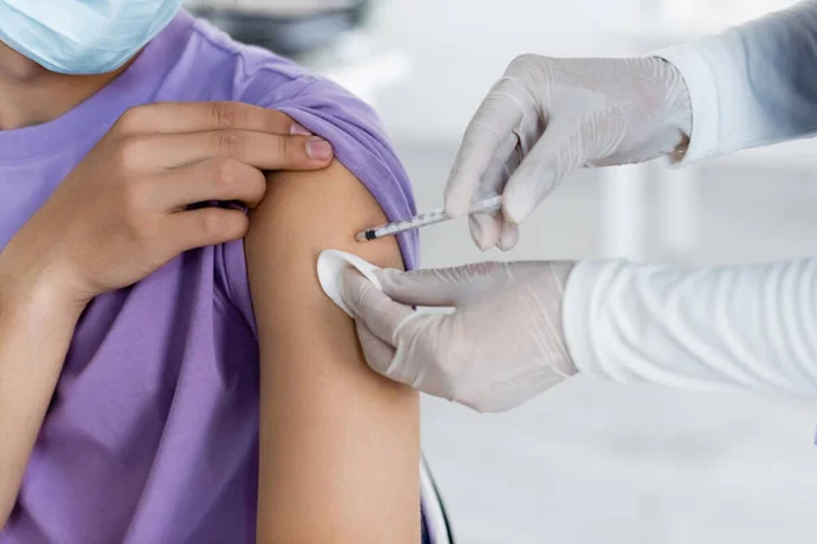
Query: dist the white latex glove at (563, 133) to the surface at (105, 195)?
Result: about 0.245 m
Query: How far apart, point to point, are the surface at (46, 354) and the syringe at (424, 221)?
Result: about 0.211 m
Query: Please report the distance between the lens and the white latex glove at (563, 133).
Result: about 0.814 m
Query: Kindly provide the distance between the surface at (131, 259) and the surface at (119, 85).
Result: about 0.116 m
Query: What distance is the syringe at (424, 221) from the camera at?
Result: about 0.729 m
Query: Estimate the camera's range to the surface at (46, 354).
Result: about 0.779 m
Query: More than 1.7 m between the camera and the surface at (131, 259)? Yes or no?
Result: no
